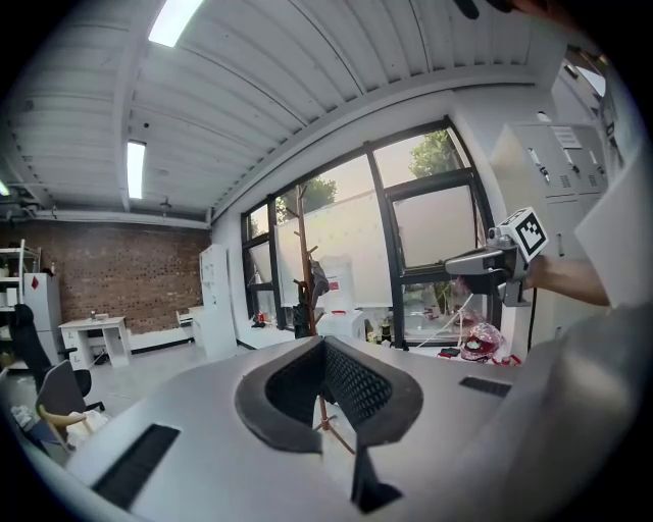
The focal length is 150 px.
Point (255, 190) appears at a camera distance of 221.7 cm.
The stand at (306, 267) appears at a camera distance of 81.1 cm.
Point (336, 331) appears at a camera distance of 108.9 cm.
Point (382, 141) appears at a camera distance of 142.9 cm.
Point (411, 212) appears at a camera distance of 135.4 cm.
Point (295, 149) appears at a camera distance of 162.7 cm.
